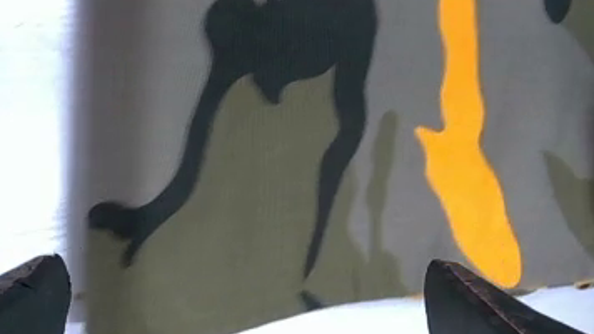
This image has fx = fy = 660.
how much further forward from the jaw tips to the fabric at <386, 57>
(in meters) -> 0.167 meters.
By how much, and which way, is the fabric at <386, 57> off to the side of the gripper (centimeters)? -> Right by 6.0 centimeters.
